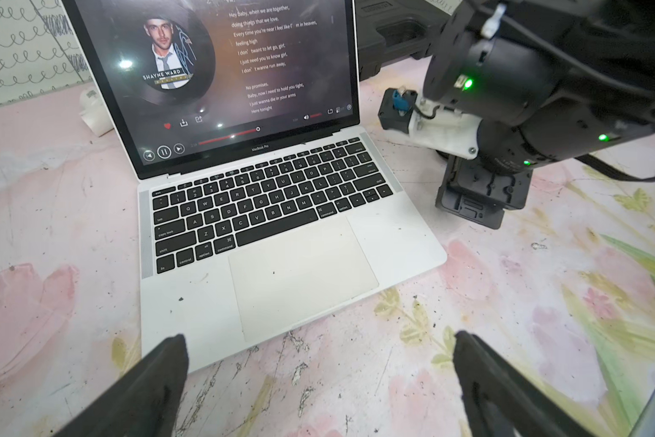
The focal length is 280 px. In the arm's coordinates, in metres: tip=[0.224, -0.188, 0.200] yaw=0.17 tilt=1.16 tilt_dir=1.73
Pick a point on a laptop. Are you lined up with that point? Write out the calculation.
Laptop: at (281, 223)
Spot straight below the gripper: (316, 405)
Offset right in the picture ≈ -0.039 m
Offset up in the picture ≈ 0.156 m
Picture right, in the arm's axes = (cos(yaw), sin(yaw)) = (cos(0.17), sin(0.17)) = (0.986, 0.169)
Picture up, in the arm's axes = (-sin(yaw), cos(yaw)) = (-0.169, 0.986)
Move = offset right · picture right + offset up · picture up = -0.039 · (0.986, 0.169) + 0.156 · (-0.169, 0.986) = (-0.065, 0.147) m
New position = tip + move = (0.224, -0.188) + (-0.065, 0.147) = (0.159, -0.041) m
Distance to move = √((-0.065)² + 0.147²) = 0.161 m
Lined up (within 0.02 m)? 0.161 ≥ 0.02, so no
